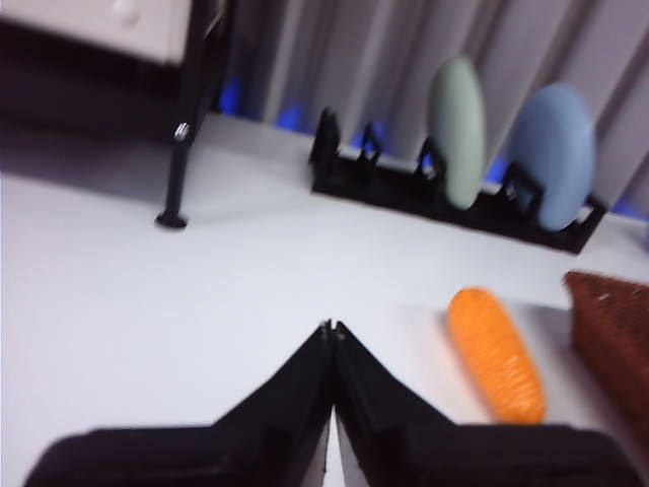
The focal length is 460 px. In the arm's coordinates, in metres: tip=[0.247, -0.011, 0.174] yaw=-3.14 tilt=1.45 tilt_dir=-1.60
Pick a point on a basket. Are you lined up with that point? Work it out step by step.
Basket: pixel (613, 335)
Spot straight below the gripper: below the image
Offset right in the image ≈ 0.268 m
Offset up in the image ≈ 0.201 m
Image right, in the arm's axes = (cos(yaw), sin(yaw)) = (cos(-3.14), sin(-3.14)) = (-1.000, -0.002)
Image up, in the arm's axes = (-sin(yaw), cos(yaw)) = (0.002, -1.000)
Move = offset right · image right + offset up · image up = 0.268 · (-1.000, -0.002) + 0.201 · (0.002, -1.000) = (-0.268, -0.202) m
Goal = tip + move = (0.247, -0.011) + (-0.268, -0.202) = (-0.021, -0.213) m
Length of the move = √((-0.268)² + (-0.202)²) = 0.336 m
Lined up (within 0.02 m)? 0.336 ≥ 0.02, so no
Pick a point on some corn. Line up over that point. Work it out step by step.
Corn: pixel (497, 352)
Spot straight below the gripper: below the image
Offset right in the image ≈ 0.160 m
Offset up in the image ≈ 0.165 m
Image right, in the arm's axes = (cos(yaw), sin(yaw)) = (cos(-3.14), sin(-3.14)) = (-1.000, -0.002)
Image up, in the arm's axes = (-sin(yaw), cos(yaw)) = (0.002, -1.000)
Move = offset right · image right + offset up · image up = 0.160 · (-1.000, -0.002) + 0.165 · (0.002, -1.000) = (-0.160, -0.165) m
Goal = tip + move = (0.247, -0.011) + (-0.160, -0.165) = (0.087, -0.176) m
Length of the move = √((-0.160)² + (-0.165)²) = 0.230 m
Lined up before the move (within 0.02 m)? 0.230 ≥ 0.02, so no
